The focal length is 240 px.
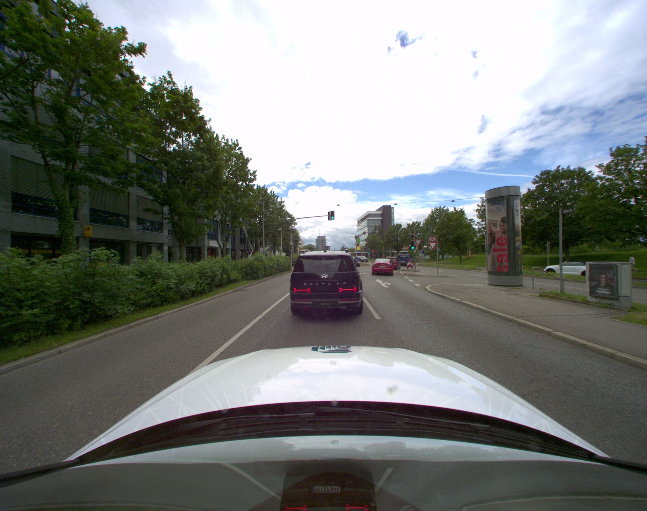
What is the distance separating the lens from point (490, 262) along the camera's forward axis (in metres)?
12.3

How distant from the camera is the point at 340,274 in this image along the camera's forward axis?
5539 mm

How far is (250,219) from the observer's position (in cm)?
4168

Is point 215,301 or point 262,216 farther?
point 262,216

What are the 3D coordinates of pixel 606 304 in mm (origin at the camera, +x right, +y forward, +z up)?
(7322, 6374, -1312)

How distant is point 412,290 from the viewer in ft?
35.0

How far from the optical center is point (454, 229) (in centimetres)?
4306

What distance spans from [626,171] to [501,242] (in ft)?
74.8

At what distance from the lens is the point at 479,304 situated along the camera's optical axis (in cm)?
704

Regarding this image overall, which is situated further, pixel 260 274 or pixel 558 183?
pixel 558 183

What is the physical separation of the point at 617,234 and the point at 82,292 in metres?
43.8

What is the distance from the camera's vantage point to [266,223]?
4381 centimetres

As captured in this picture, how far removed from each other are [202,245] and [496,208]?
98.2 ft

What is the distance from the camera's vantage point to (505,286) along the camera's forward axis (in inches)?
459

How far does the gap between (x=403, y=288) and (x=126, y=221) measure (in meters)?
20.7

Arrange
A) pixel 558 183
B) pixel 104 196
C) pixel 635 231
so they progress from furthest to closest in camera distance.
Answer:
pixel 558 183
pixel 635 231
pixel 104 196

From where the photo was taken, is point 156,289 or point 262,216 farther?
point 262,216

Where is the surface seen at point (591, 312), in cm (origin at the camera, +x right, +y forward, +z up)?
(640, 587, -139)

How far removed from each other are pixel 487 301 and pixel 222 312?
8.11 m

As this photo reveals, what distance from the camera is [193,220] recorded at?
1750 centimetres

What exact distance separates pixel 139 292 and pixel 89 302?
1.73 metres

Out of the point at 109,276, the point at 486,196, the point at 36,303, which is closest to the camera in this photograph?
the point at 36,303

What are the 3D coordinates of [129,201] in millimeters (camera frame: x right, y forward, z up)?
(-15406, 18784, 4057)
